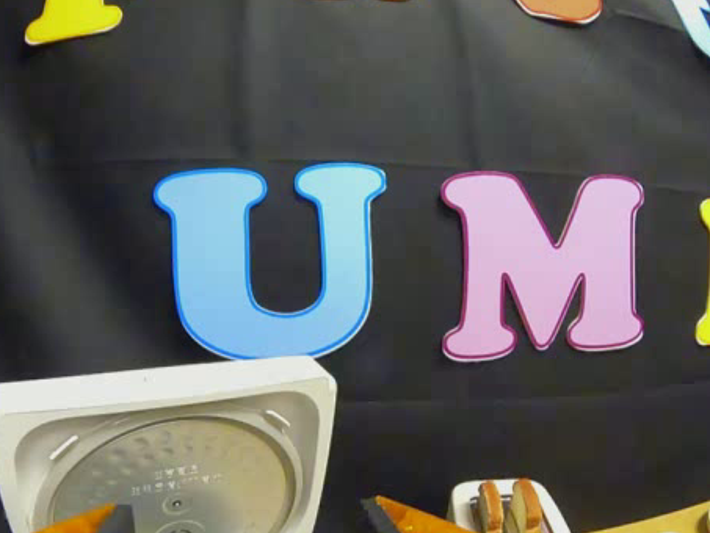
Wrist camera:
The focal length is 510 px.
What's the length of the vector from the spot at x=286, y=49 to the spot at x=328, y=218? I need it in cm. 30.8 cm.
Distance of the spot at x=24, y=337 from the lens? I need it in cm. 64.4 cm.
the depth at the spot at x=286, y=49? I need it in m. 0.699 m.
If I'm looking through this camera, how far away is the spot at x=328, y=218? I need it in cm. 69.1 cm.
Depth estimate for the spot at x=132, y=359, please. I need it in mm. 671 mm.
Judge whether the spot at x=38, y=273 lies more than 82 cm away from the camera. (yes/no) No.
